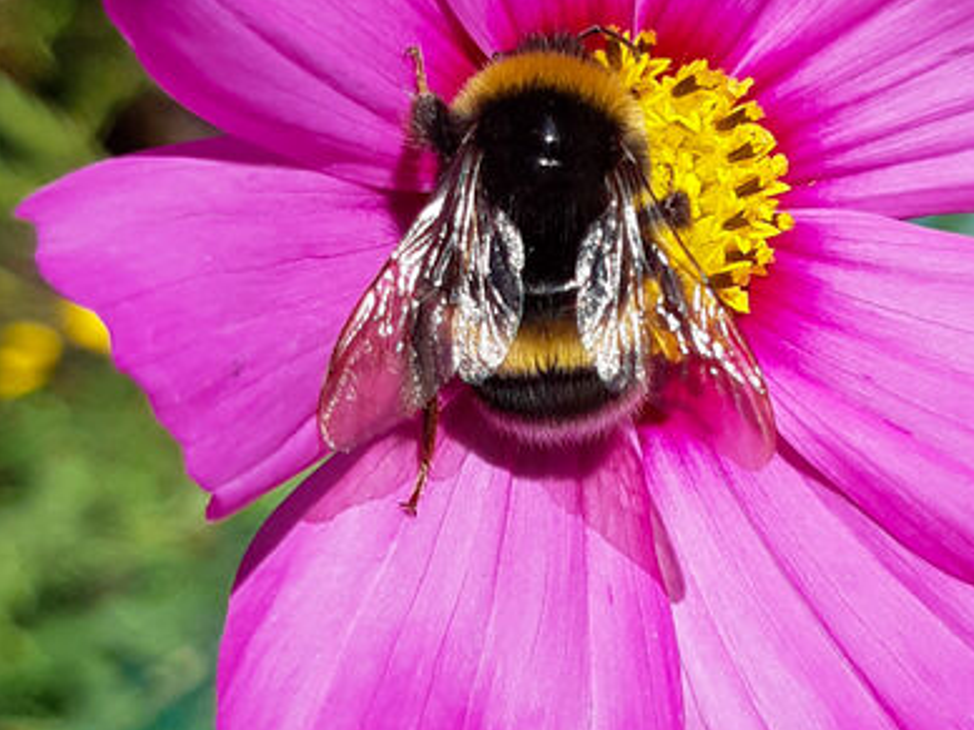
Q: How far away does the bumblebee sit from the point where this was shot? Answer in a sentence.
A: The bumblebee appears at a camera distance of 13 cm.
